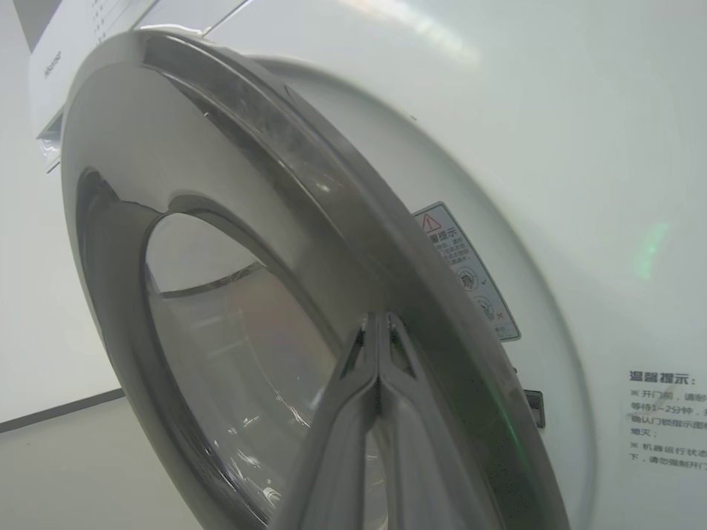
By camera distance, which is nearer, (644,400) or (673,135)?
(673,135)

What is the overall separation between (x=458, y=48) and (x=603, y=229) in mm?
92

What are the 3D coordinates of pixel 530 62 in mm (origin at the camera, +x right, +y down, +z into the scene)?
(65, -75, 136)

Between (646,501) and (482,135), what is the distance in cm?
18.6

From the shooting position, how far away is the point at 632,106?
12.1 cm

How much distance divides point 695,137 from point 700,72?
19mm

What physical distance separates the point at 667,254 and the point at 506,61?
0.306 feet

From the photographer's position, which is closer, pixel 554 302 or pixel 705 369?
pixel 705 369

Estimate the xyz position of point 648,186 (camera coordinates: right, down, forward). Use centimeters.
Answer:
(10.4, -2.8, 12.4)

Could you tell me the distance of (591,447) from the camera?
0.175m

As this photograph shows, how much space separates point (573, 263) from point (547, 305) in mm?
28

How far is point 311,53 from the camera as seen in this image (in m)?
0.191

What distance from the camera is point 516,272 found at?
17.5cm

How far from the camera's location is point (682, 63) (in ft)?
0.363

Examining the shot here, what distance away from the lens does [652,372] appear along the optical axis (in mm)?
138

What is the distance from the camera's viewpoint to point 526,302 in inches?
6.93

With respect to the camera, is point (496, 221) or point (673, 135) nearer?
point (673, 135)

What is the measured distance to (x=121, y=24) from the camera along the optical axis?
0.299 meters

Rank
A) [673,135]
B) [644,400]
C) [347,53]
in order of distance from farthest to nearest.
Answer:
[347,53]
[644,400]
[673,135]

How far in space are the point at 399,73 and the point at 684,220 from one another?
0.414 ft

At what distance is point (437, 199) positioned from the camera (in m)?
0.186

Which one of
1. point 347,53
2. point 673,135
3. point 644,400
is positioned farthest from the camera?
point 347,53

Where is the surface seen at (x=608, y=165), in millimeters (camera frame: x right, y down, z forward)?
(92, -36, 129)
